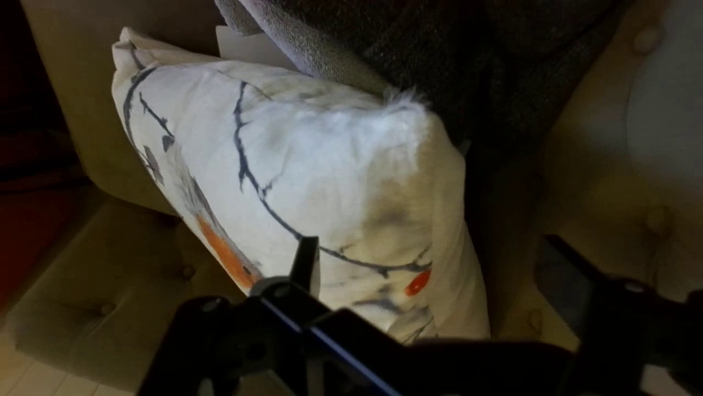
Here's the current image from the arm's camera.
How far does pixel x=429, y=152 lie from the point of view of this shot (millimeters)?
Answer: 159 millimetres.
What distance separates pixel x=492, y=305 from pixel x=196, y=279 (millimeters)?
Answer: 502 millimetres.
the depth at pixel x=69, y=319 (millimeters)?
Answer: 620 millimetres.
